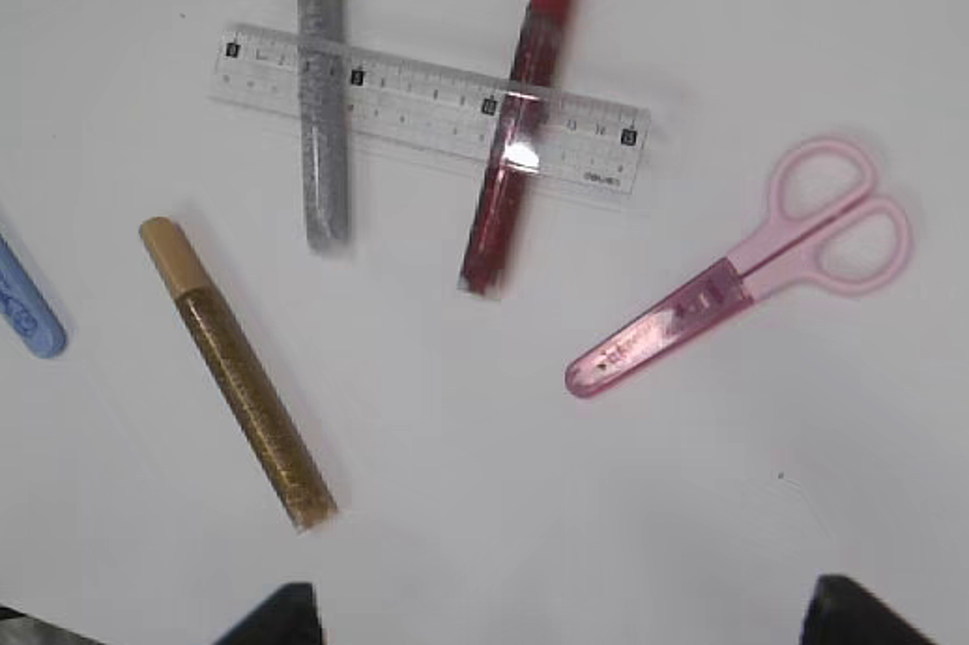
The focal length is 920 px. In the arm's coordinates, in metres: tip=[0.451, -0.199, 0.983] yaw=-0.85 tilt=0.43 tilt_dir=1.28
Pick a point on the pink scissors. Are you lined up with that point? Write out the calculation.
Pink scissors: at (779, 257)
Spot straight below the gripper: (681, 450)
Gap right in the image ≈ 0.032 m
Gap up in the image ≈ 0.065 m
Image right, in the arm's axes = (cos(yaw), sin(yaw)) = (cos(-0.85), sin(-0.85)) = (0.660, -0.751)
Image up, in the arm's axes = (-sin(yaw), cos(yaw)) = (0.751, 0.660)
Move = gap right × image right + gap up × image up = 0.032 × (0.660, -0.751) + 0.065 × (0.751, 0.660) = (0.070, 0.019) m
Target = tip + move = (0.451, -0.199) + (0.070, 0.019) = (0.521, -0.180) m
Length of the move = √(0.070² + 0.019²) = 0.073 m
Lined up (within 0.02 m)? 0.073 ≥ 0.02, so no
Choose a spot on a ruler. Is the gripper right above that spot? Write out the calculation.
Ruler: at (418, 103)
Spot straight below the gripper: (681, 450)
Gap right in the image ≈ -0.091 m
Gap up in the image ≈ 0.120 m
Image right, in the arm's axes = (cos(yaw), sin(yaw)) = (cos(-0.85), sin(-0.85)) = (0.660, -0.751)
Image up, in the arm's axes = (-sin(yaw), cos(yaw)) = (0.751, 0.660)
Move = gap right × image right + gap up × image up = -0.091 × (0.660, -0.751) + 0.120 × (0.751, 0.660) = (0.030, 0.148) m
Target = tip + move = (0.451, -0.199) + (0.030, 0.148) = (0.481, -0.051) m
Length of the move = √(0.030² + 0.148²) = 0.151 m
Lined up (within 0.02 m)? 0.151 ≥ 0.02, so no
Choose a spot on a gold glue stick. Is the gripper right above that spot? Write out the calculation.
Gold glue stick: at (231, 359)
Spot straight below the gripper: (681, 450)
Gap right in the image ≈ -0.164 m
Gap up in the image ≈ 0.031 m
Image right, in the arm's axes = (cos(yaw), sin(yaw)) = (cos(-0.85), sin(-0.85)) = (0.660, -0.751)
Image up, in the arm's axes = (-sin(yaw), cos(yaw)) = (0.751, 0.660)
Move = gap right × image right + gap up × image up = -0.164 × (0.660, -0.751) + 0.031 × (0.751, 0.660) = (-0.085, 0.144) m
Target = tip + move = (0.451, -0.199) + (-0.085, 0.144) = (0.366, -0.055) m
Length of the move = √((-0.085)² + 0.144²) = 0.167 m
Lined up (within 0.02 m)? 0.167 ≥ 0.02, so no
